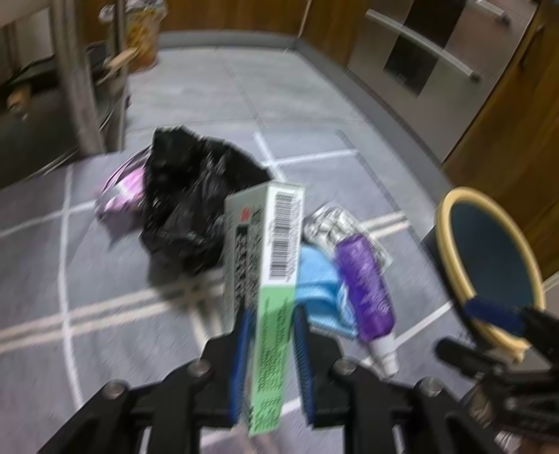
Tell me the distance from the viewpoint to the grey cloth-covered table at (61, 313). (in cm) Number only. 16.9
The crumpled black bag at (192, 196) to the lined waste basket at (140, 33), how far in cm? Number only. 101.0
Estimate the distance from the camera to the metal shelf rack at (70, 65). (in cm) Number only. 17.9
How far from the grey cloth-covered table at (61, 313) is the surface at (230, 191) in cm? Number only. 17.6
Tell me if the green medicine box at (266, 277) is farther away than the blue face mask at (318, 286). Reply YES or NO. NO
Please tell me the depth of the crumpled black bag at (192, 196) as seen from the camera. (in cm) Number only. 17.2
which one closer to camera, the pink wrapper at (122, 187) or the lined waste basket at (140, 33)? pink wrapper
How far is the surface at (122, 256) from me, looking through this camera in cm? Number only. 21.7
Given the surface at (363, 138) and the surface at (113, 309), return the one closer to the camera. surface at (113, 309)
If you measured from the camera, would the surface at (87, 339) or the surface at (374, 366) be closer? surface at (87, 339)
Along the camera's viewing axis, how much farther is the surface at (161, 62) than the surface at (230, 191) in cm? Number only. 78.0
